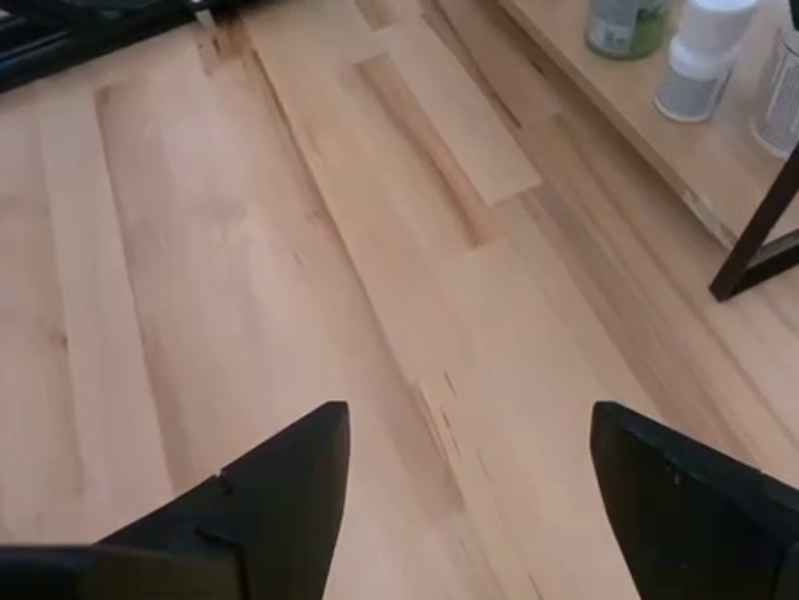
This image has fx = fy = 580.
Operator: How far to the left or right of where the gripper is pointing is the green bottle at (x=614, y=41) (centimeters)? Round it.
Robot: Right 11 centimeters
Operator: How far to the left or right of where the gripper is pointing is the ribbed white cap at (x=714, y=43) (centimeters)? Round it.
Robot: Right 13 centimeters
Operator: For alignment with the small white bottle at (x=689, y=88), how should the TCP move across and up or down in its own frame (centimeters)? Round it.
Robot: Right 13 centimeters; up 7 centimeters
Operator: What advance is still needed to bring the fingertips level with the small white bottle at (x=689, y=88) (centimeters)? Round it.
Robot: 24 centimeters
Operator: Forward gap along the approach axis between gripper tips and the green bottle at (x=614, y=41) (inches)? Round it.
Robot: 11 inches
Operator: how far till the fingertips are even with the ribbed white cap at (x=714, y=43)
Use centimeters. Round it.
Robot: 22 centimeters
